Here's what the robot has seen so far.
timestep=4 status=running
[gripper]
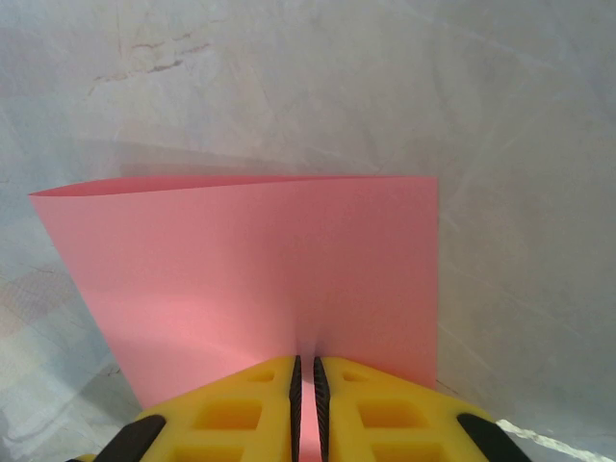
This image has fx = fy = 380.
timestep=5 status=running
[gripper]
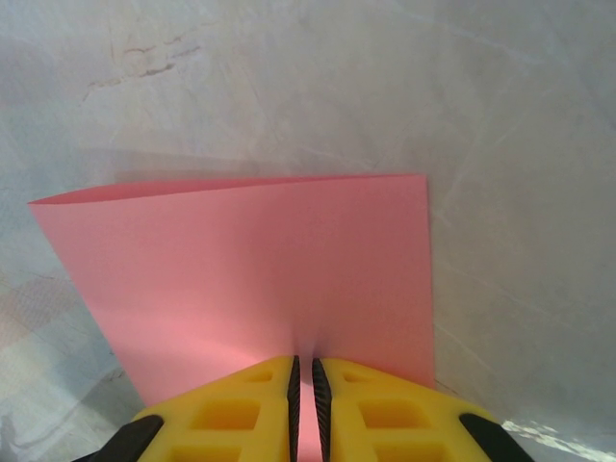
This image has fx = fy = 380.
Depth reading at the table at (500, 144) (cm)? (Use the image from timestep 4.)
5.5
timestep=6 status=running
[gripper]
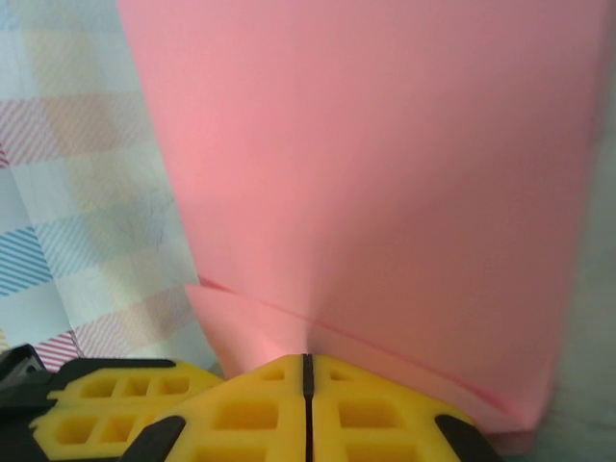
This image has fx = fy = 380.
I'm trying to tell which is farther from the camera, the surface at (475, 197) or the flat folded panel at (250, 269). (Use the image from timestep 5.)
flat folded panel at (250, 269)
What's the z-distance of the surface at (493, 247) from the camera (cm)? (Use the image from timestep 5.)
6.1
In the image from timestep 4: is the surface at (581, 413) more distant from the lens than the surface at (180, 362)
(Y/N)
N
